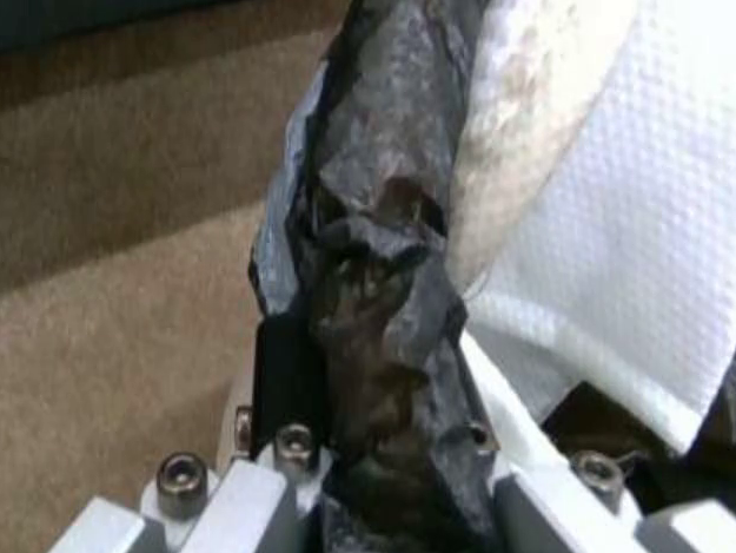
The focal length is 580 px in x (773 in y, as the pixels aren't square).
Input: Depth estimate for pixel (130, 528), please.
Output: about 75 mm
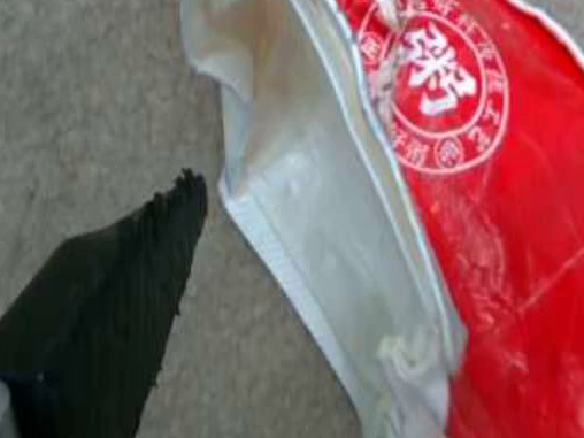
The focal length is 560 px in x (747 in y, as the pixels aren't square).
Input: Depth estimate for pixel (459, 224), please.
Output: about 113 mm
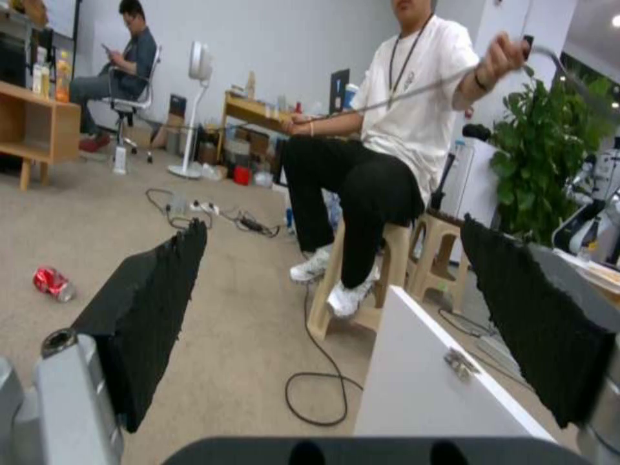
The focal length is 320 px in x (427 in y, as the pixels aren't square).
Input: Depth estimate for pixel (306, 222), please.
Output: about 1382 mm
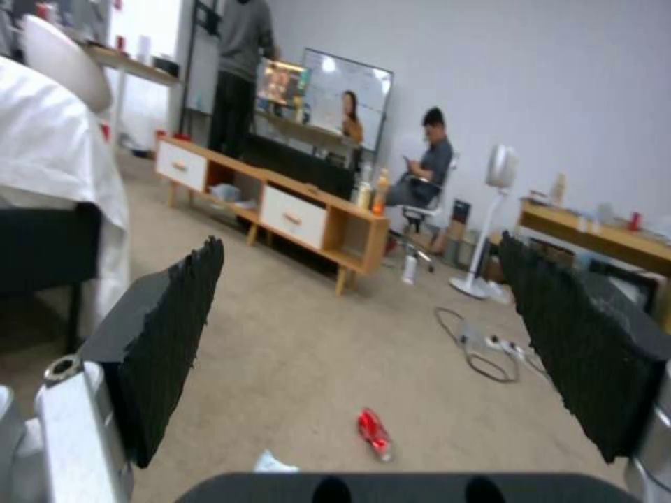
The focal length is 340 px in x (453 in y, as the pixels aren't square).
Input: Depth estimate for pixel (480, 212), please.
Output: about 4338 mm
